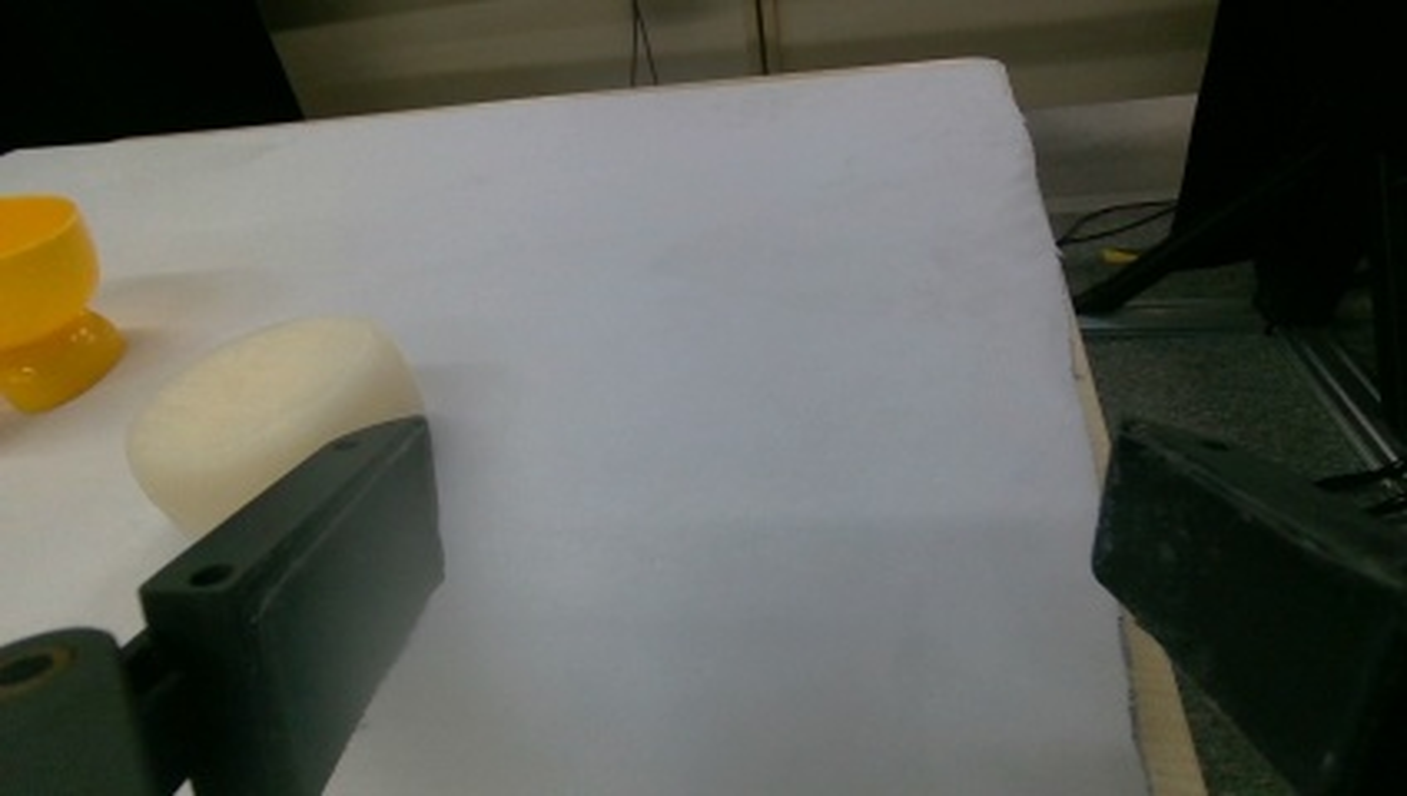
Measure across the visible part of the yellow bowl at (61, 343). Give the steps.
Actual span ≈ 7.4 cm
Edge pixels: (61, 197), (61, 402)
Span in the image = 402 - 197 = 205 px
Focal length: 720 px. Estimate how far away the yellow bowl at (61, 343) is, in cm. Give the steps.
Distance = focal length * actual span / span in the image = 720 * 7.4 / 205 = 26.0 cm
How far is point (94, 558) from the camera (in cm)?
19.3
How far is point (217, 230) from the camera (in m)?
0.37
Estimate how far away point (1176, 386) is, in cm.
115.4
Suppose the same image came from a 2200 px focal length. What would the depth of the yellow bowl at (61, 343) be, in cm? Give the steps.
Distance = focal length * actual span / span in the image = 2200 * 7.4 / 205 = 79.4 cm
